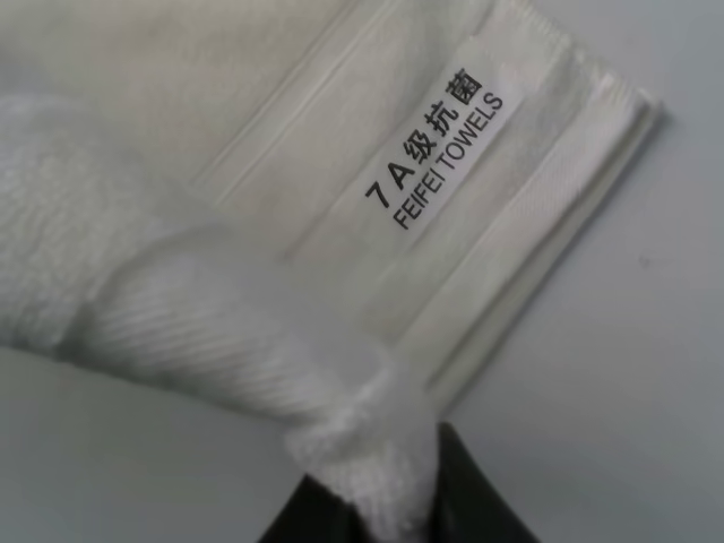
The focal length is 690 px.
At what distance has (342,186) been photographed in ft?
0.77

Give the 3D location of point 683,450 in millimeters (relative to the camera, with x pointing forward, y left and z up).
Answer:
(248, -114, -63)

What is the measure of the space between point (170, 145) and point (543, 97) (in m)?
0.13

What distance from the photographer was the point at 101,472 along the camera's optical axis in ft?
0.74

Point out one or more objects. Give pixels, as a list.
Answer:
- towel [169,260]

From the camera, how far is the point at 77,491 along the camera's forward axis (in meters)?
0.22

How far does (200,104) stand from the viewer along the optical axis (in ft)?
0.77

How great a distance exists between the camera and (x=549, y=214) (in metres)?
0.24

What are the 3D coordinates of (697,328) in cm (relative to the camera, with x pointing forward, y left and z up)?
(25.1, -12.0, -2.0)

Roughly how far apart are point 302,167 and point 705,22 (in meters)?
0.16

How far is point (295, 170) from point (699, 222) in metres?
0.15

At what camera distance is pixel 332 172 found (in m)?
0.23

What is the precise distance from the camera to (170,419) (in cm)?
22.8

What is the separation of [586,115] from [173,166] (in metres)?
0.14

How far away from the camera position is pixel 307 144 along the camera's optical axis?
0.23 meters
